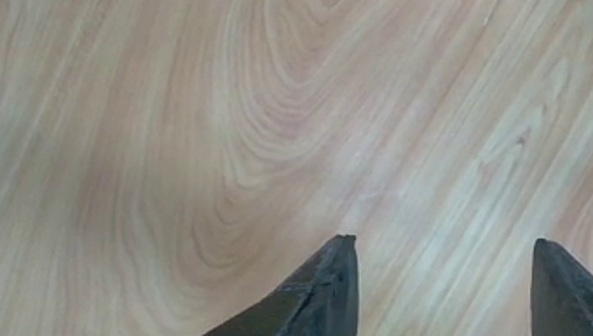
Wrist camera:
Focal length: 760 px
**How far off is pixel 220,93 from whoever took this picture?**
around 25.7 cm

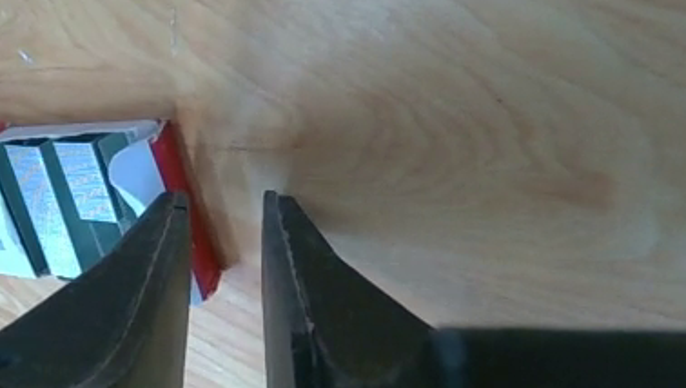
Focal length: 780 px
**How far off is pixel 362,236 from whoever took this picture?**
around 14.7 cm

